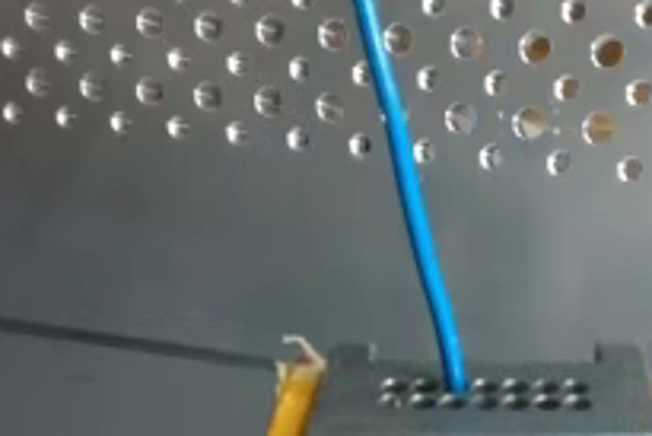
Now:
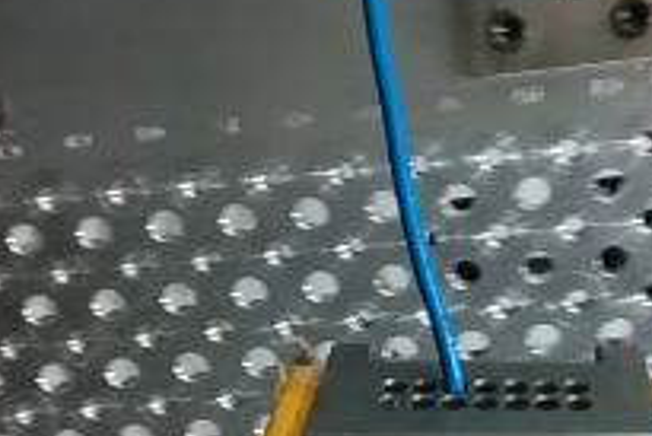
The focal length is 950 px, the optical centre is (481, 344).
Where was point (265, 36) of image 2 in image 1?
out of view
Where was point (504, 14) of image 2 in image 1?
out of view
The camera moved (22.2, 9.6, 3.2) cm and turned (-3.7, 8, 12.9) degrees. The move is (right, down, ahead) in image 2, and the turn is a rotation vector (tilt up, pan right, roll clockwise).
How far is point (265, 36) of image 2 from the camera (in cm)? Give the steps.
Same point in image 1: out of view, so can't triangulate
Depth ≈ 24.6 cm
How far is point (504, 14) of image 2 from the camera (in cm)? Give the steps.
Same point in image 1: out of view, so can't triangulate
Depth ≈ 23.5 cm
